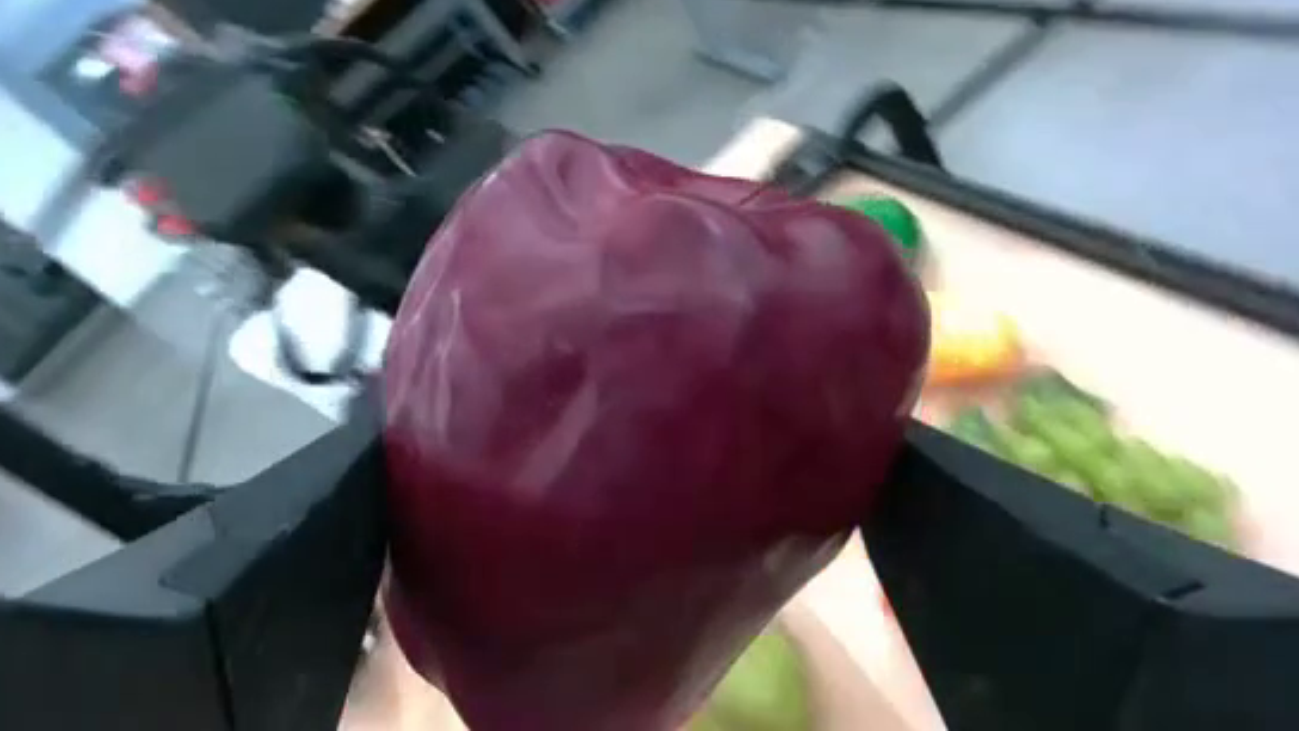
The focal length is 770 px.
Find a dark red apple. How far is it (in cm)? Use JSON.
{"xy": [660, 349], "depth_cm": 7.7}
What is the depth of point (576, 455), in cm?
7.9
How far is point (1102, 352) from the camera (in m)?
0.481
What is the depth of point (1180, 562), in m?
0.062
